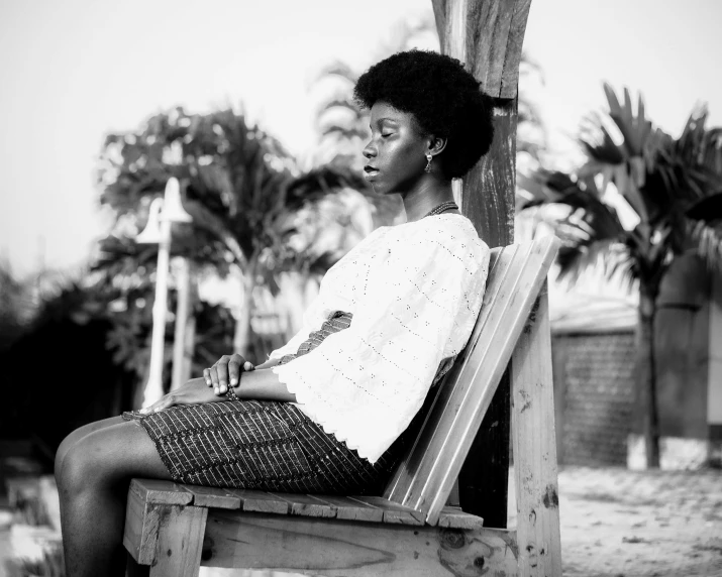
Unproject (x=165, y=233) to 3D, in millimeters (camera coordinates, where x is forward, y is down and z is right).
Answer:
(6266, -380, -1352)

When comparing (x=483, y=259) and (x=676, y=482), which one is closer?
(x=483, y=259)

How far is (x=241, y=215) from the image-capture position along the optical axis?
1008 cm

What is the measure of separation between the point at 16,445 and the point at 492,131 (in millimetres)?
10653

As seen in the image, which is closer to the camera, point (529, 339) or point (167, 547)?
point (167, 547)

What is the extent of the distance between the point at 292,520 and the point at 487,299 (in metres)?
0.74

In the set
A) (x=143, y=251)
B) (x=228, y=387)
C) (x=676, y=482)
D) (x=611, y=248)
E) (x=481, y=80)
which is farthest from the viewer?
(x=143, y=251)

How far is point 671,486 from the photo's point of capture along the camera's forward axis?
682 centimetres

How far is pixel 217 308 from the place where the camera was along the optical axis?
12.0 m

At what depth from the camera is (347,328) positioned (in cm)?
226

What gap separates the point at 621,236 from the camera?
913cm

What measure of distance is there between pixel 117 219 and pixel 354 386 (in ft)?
37.5

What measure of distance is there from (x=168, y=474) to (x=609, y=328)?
1047 centimetres

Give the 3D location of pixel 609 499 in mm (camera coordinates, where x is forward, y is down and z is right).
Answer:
(6125, 1427, 1676)

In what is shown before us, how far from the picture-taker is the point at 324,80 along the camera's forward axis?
1352 cm

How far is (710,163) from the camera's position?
28.5 ft

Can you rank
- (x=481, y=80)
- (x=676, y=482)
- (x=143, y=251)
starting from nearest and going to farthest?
(x=481, y=80) < (x=676, y=482) < (x=143, y=251)

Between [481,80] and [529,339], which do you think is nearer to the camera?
[529,339]

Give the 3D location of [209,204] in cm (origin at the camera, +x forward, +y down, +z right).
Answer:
(1010, -94, -169)

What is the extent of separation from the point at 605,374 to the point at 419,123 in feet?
32.6

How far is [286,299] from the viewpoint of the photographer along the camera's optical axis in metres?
10.9

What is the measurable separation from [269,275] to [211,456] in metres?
8.39

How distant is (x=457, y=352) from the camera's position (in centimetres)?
224
